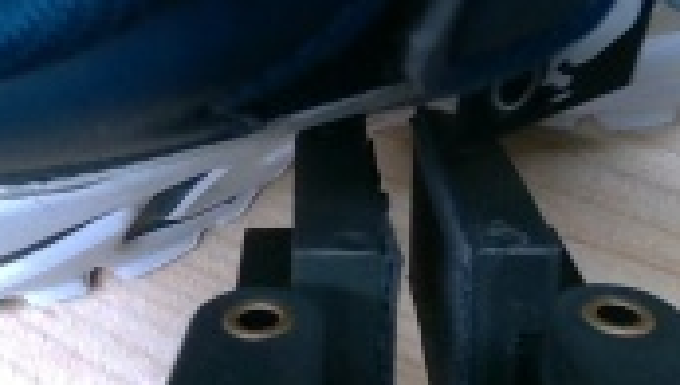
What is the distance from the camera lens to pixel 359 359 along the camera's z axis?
2.98 inches

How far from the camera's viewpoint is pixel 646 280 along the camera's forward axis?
0.421 feet

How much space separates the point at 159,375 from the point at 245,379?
70mm

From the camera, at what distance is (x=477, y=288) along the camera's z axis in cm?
7.4

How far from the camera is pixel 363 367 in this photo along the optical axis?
76 millimetres

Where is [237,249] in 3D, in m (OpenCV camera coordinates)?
(-0.015, 0.008, 0.123)

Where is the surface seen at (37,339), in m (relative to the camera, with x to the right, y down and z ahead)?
(-0.046, 0.022, 0.131)

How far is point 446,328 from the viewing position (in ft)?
0.259

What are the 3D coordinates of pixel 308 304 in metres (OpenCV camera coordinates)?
(-0.003, 0.009, 0.072)

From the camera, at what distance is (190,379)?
6.5 centimetres

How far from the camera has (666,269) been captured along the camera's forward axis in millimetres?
128

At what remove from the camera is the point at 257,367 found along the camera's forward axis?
6.5 cm

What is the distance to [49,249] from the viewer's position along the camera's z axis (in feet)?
0.362
